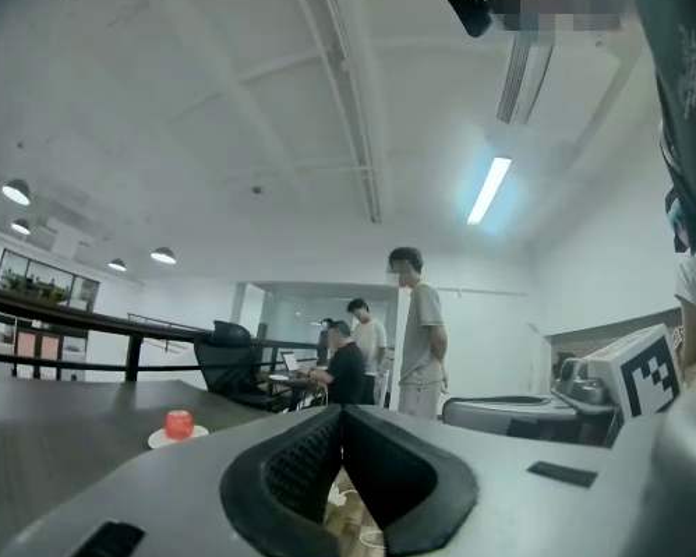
Input: What's the distance from my viewpoint to the apple near <179, 426>?
Output: Approximately 0.35 metres
Input: I'd like the distance from the camera to point <282, 242>.
Output: Approximately 3.98 metres
Input: what is distance between the apple near <179, 426> and point <438, 143>
Output: Approximately 3.14 metres
